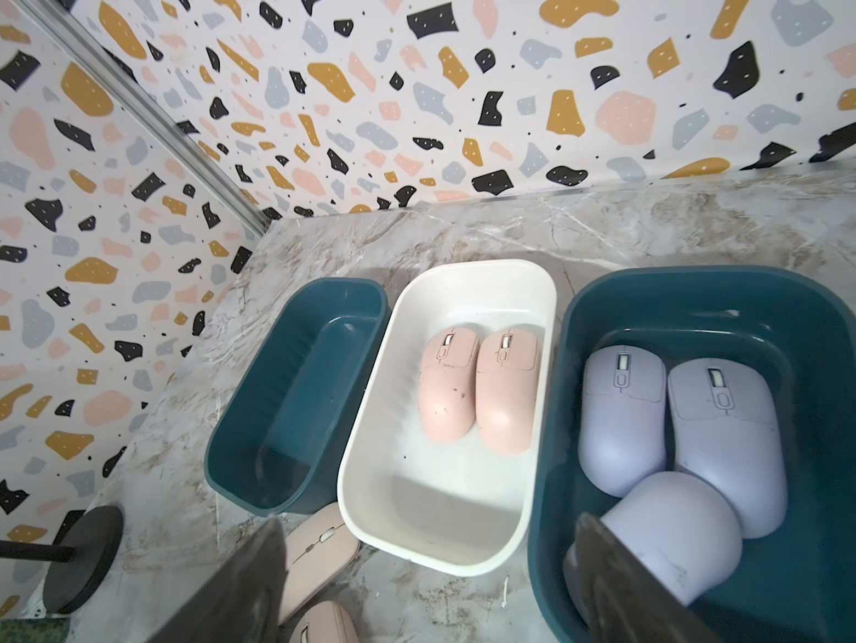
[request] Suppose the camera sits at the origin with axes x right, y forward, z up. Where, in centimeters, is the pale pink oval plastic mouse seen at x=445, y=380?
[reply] 1.3, 34.4, -4.6
